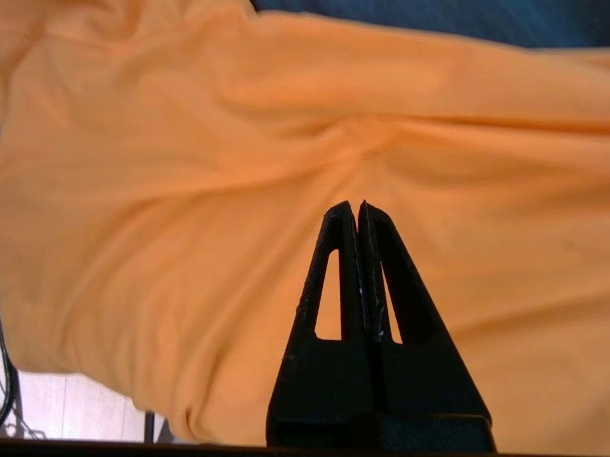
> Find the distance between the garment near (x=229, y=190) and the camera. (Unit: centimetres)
20.8
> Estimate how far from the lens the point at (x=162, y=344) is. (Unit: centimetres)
23.4
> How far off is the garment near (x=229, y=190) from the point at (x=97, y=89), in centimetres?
9.8
